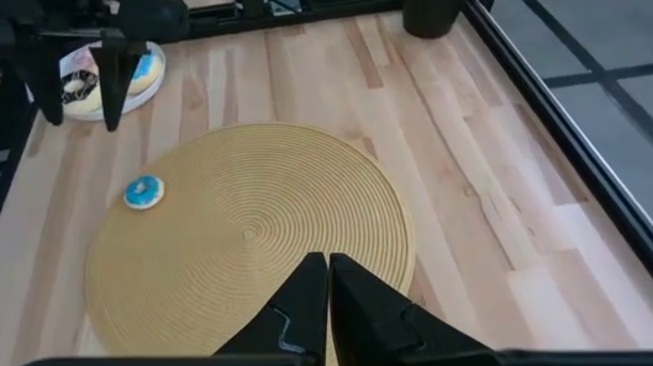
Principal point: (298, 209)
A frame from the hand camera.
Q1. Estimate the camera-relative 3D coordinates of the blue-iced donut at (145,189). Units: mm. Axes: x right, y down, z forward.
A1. (-187, -20, 495)

